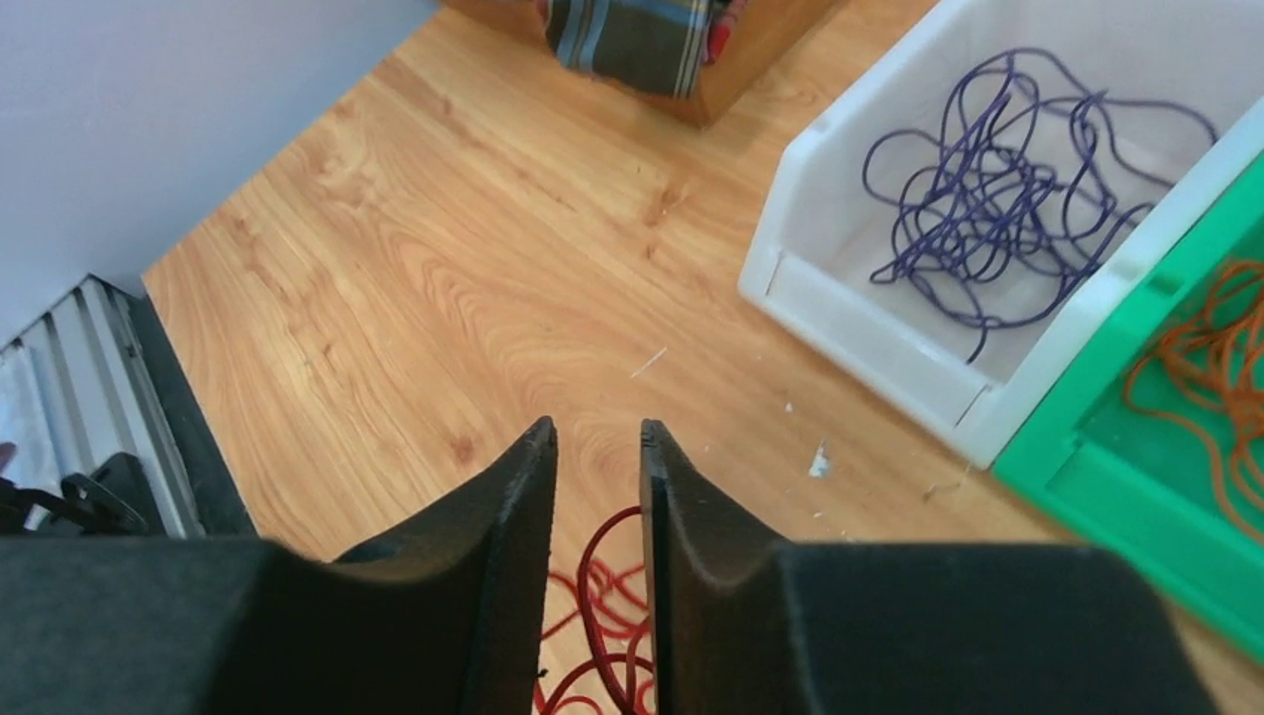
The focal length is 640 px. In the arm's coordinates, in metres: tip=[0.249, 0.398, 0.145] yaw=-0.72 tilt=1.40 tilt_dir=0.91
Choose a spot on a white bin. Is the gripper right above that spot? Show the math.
White bin: at (1173, 51)
Spot straight below the gripper: (716, 559)
Offset right in the picture ~ 0.198 m
Offset up in the picture ~ 0.163 m
Picture right, in the arm's axes = (cos(yaw), sin(yaw)) = (cos(-0.72), sin(-0.72)) = (0.752, -0.659)
Picture up, in the arm's axes = (-sin(yaw), cos(yaw)) = (0.659, 0.752)
Move = offset right * picture right + offset up * picture up = 0.198 * (0.752, -0.659) + 0.163 * (0.659, 0.752) = (0.256, -0.008) m
Target = tip + move = (0.249, 0.398) + (0.256, -0.008) = (0.505, 0.390) m
Distance to move = sqrt(0.256**2 + (-0.008)**2) = 0.256 m
Lined up (within 0.02 m)? 0.256 >= 0.02, so no
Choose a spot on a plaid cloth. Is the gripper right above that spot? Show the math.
Plaid cloth: at (643, 43)
Spot straight below the gripper: (716, 559)
Offset right in the picture ~ -0.004 m
Offset up in the picture ~ 0.226 m
Picture right, in the arm's axes = (cos(yaw), sin(yaw)) = (cos(-0.72), sin(-0.72)) = (0.752, -0.659)
Picture up, in the arm's axes = (-sin(yaw), cos(yaw)) = (0.659, 0.752)
Move = offset right * picture right + offset up * picture up = -0.004 * (0.752, -0.659) + 0.226 * (0.659, 0.752) = (0.146, 0.173) m
Target = tip + move = (0.249, 0.398) + (0.146, 0.173) = (0.395, 0.571) m
Distance to move = sqrt(0.146**2 + 0.173**2) = 0.226 m
Lined up (within 0.02 m)? 0.226 >= 0.02, so no
